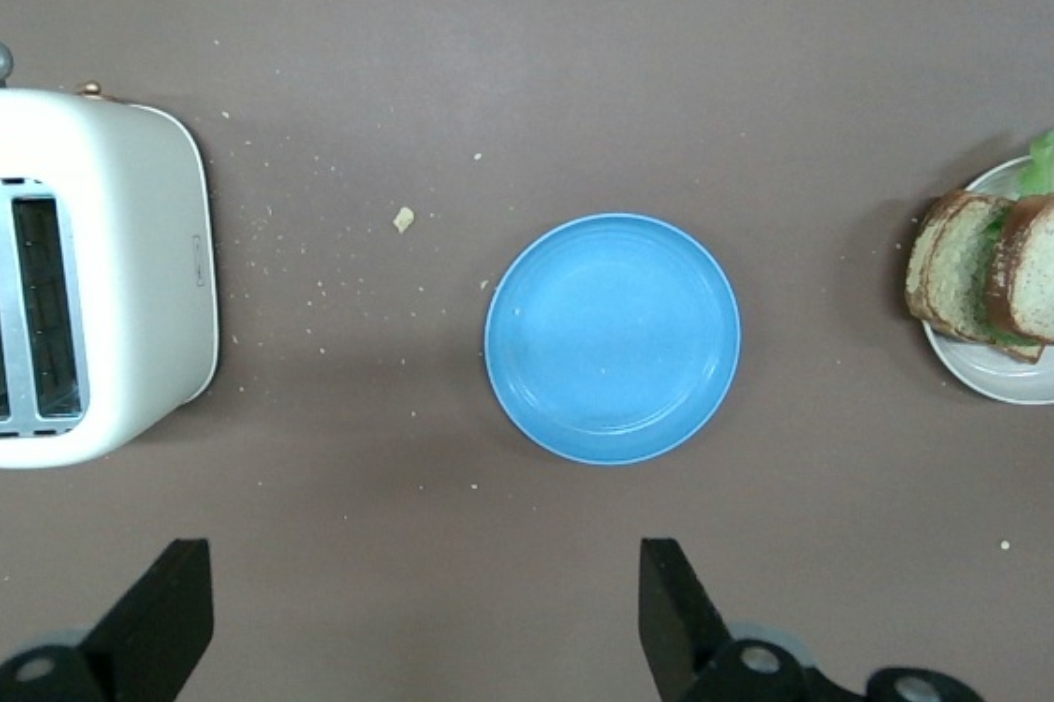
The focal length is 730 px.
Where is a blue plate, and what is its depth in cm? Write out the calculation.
Pixel: (611, 328)
Endpoints: (485, 338), (740, 338)
Apparent span = 740 − 485 = 255 px
Actual span ≈ 19.8 cm
Distance from the camera = focal length × actual span ÷ apparent span = 730 × 19.8 ÷ 255 = 56.7 cm
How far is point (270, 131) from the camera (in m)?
0.56
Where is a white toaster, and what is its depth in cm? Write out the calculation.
Pixel: (49, 214)
Endpoints: (36, 90), (73, 461)
Apparent span = √((73 − 36)² + (461 − 90)²) = 373 px
Actual span ≈ 21.3 cm
Distance from the camera = focal length × actual span ÷ apparent span = 730 × 21.3 ÷ 373 = 41.7 cm
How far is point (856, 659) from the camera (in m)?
0.62
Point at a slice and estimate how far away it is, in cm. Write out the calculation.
Pixel: (1026, 279)
Endpoints: (1025, 197), (1025, 336)
Apparent span = 336 − 197 = 139 px
Actual span ≈ 9.6 cm
Distance from the camera = focal length × actual span ÷ apparent span = 730 × 9.6 ÷ 139 = 50.4 cm
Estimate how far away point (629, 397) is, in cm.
58.8
